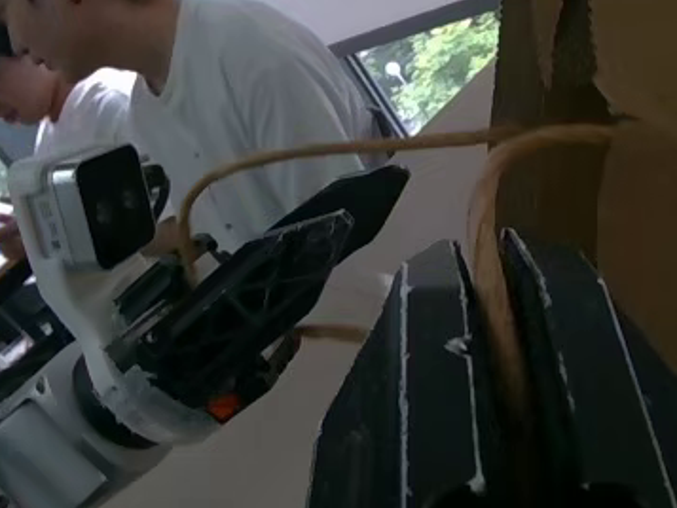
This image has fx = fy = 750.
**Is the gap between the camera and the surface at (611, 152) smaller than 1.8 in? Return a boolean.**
False

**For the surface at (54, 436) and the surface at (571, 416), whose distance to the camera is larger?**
surface at (54, 436)

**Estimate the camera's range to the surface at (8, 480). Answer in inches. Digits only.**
12.0

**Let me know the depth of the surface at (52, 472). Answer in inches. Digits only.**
11.9

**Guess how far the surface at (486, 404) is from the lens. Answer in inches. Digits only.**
2.5

